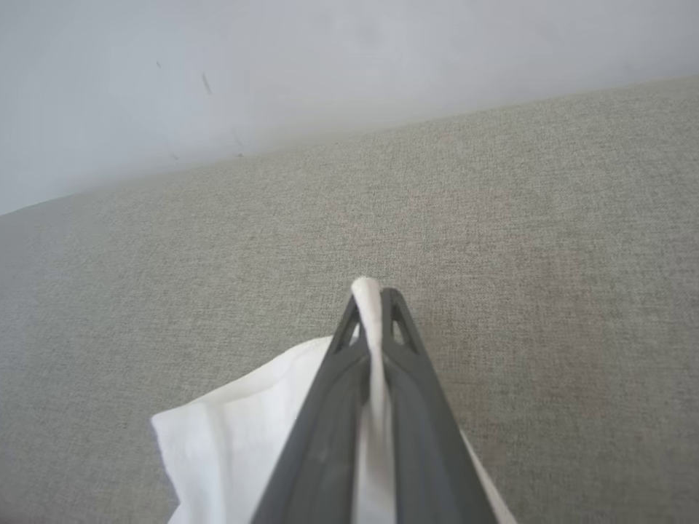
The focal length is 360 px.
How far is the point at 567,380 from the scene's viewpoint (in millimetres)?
108

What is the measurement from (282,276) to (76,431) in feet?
0.43

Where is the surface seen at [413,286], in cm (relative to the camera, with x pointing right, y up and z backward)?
(2.7, -1.1, -15.0)

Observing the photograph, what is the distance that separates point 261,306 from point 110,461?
0.10m

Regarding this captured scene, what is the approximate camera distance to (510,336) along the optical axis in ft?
0.40

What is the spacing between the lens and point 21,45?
33.7 centimetres

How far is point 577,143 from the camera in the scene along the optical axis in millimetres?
160

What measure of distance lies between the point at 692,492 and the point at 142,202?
35.1 cm

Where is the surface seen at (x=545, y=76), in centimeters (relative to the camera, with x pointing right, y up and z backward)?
(15.5, 14.9, -26.7)

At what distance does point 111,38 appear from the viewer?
12.61 inches

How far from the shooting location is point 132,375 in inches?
7.56

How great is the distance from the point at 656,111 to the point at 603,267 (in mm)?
98

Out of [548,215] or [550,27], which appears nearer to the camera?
[548,215]

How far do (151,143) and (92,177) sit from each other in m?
0.13

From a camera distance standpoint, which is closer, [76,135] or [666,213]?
[666,213]

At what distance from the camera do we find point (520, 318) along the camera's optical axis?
0.408 feet

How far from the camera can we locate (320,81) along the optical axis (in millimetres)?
316

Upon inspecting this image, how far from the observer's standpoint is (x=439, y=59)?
277 millimetres

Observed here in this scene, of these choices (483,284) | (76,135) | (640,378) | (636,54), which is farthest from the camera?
(76,135)

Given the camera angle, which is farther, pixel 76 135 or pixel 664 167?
pixel 76 135

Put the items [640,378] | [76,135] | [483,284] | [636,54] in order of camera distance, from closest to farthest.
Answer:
[640,378]
[483,284]
[636,54]
[76,135]

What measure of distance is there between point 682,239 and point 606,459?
84 mm

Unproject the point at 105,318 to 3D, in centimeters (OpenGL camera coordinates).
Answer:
(-14.6, -3.4, -22.7)
